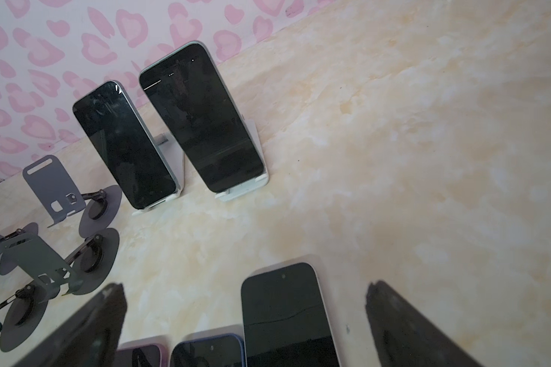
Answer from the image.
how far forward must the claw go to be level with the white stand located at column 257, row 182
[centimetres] 18.1 centimetres
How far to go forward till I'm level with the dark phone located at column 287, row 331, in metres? 0.056 metres
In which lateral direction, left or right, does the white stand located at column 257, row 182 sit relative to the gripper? Right
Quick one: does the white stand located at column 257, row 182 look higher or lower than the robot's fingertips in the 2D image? Higher
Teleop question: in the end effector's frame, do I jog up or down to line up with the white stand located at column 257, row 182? Down
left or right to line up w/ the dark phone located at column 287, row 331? Right
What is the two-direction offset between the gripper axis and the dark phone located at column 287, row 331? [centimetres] 3.3 centimetres right, 11.5 centimetres down
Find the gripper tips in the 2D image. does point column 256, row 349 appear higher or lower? Lower
